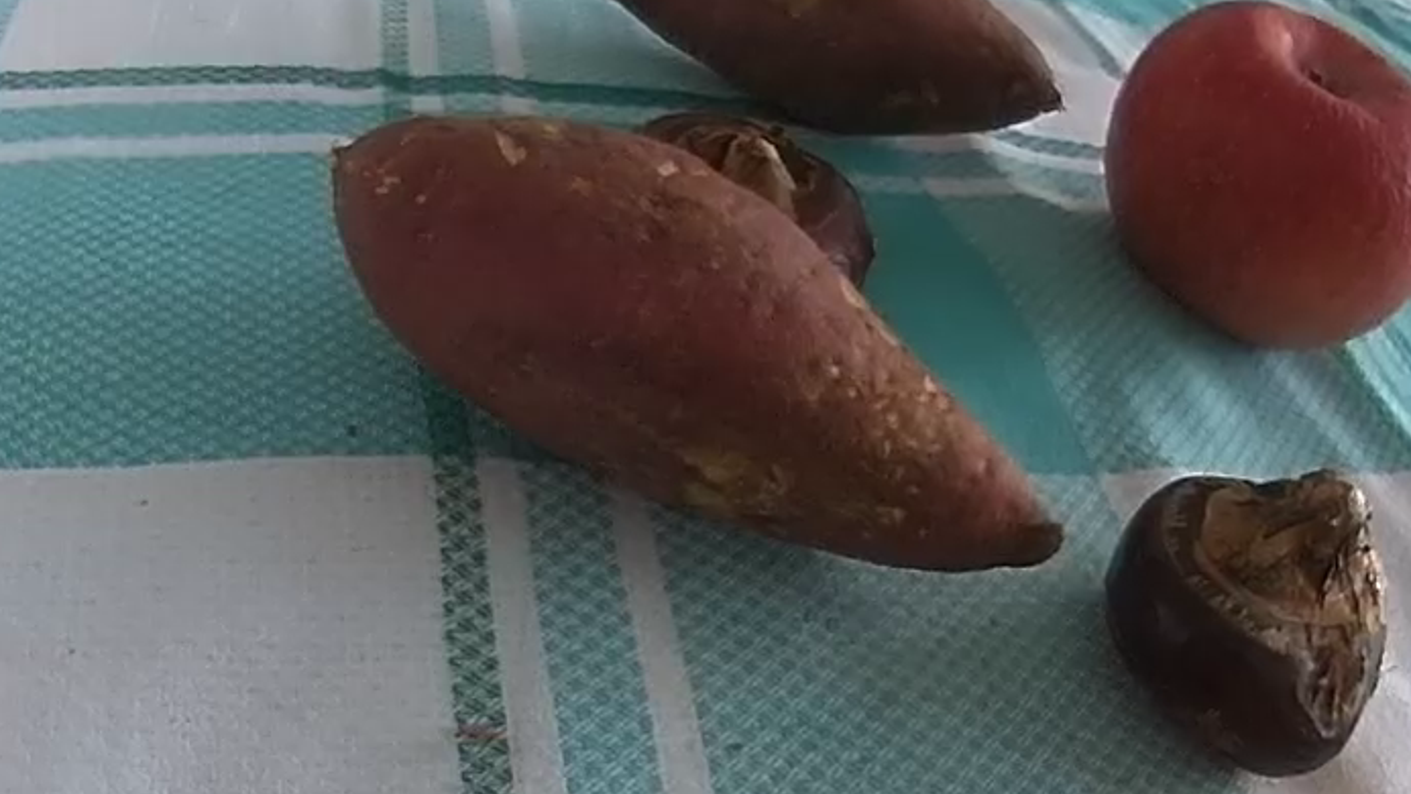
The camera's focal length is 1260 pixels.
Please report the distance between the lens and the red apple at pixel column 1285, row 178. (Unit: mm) 184 mm
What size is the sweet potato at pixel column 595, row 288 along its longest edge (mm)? 98 mm
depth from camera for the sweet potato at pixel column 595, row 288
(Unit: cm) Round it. 14 cm
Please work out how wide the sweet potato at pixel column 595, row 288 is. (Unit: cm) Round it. 4 cm
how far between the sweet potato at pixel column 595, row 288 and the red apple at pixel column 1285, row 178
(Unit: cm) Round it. 13 cm
